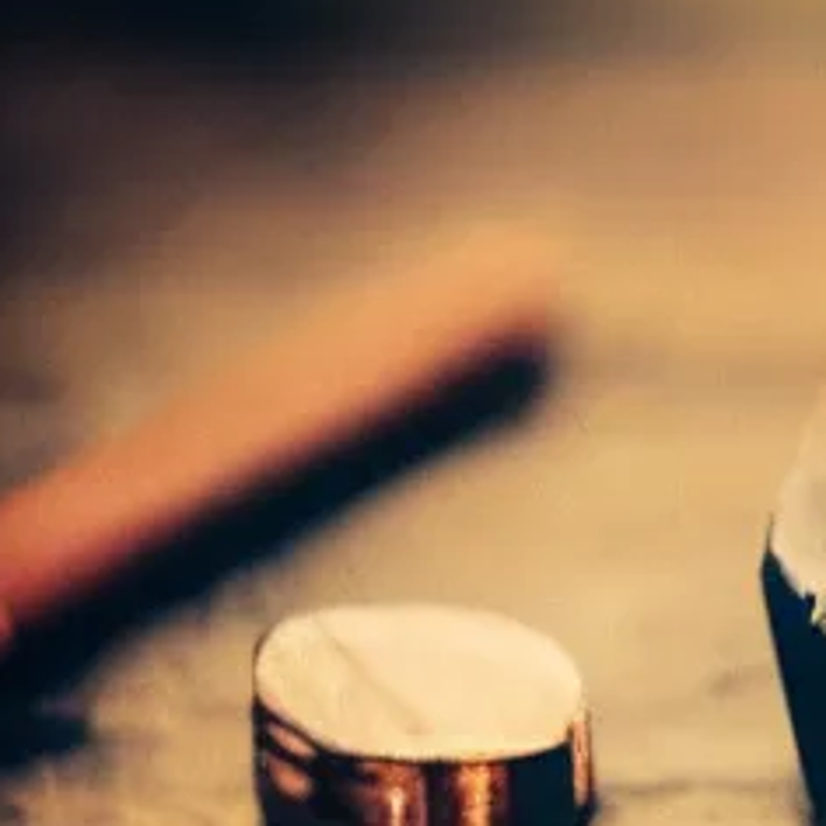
the wooden cap at (421, 736) camera depth (centimetres) = 27.6
the point at (218, 218) compared to the point at (421, 551), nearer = point at (421, 551)
sensor-to-point at (208, 638) distance (centimetres) = 30.3
